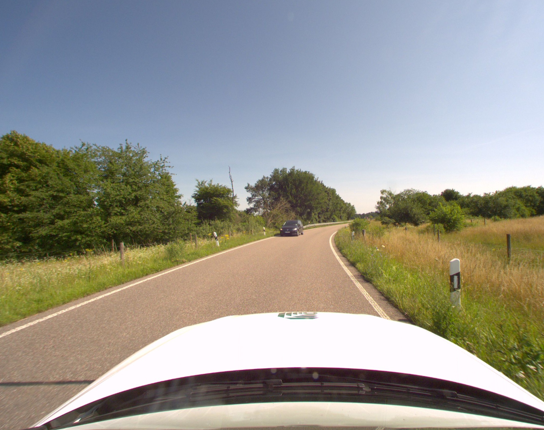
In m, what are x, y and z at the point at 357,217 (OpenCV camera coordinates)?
(7.56, 0.23, 20.48)

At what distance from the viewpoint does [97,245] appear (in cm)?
2132

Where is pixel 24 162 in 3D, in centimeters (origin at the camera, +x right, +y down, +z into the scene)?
(-1858, -391, 2038)

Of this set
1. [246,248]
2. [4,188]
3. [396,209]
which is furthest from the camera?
[396,209]

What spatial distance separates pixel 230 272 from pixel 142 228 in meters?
18.4

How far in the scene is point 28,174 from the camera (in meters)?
19.0

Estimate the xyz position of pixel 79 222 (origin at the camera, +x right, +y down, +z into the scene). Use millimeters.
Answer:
(-14382, 612, 19794)

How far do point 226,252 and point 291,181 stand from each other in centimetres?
3773

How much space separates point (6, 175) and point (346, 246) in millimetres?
25484

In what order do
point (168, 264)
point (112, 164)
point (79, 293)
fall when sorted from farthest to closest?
point (112, 164) > point (168, 264) > point (79, 293)

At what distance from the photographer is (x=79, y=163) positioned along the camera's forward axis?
21441 mm

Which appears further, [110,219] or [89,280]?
[110,219]

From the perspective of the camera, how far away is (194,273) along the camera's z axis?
7216 mm

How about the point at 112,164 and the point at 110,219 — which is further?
the point at 112,164

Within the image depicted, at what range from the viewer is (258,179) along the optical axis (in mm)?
51953

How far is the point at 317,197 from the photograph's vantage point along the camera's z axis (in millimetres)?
47329

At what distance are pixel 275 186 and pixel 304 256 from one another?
1687 inches

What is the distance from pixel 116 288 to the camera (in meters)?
6.01

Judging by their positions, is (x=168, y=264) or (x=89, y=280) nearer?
(x=89, y=280)

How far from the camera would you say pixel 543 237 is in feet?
48.6

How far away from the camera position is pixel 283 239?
19.5m

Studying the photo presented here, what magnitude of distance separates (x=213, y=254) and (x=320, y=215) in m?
50.7

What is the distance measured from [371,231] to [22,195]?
2519cm
